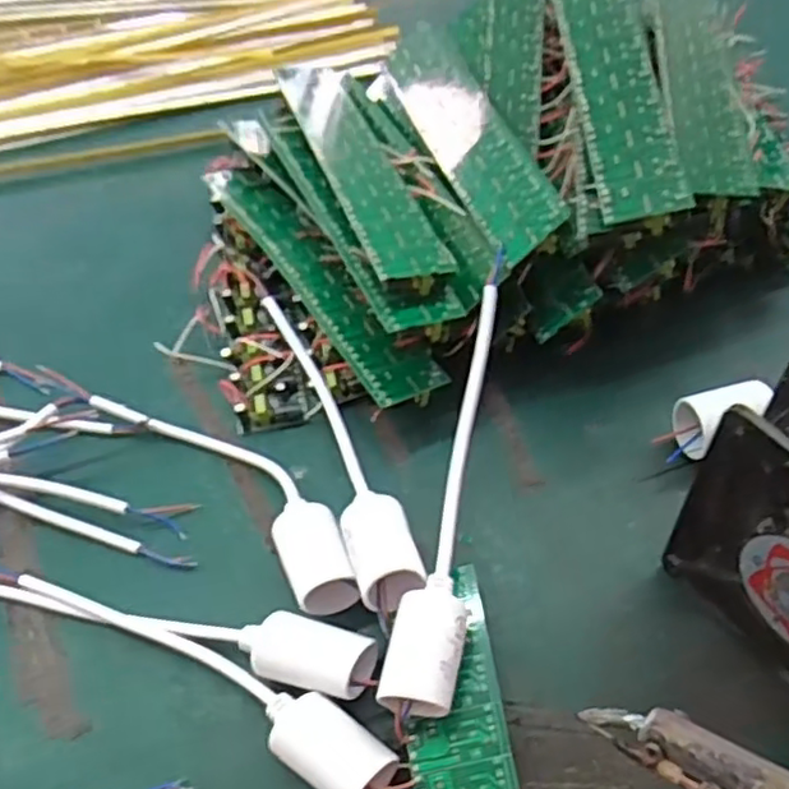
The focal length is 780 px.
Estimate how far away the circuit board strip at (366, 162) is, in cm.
40.2
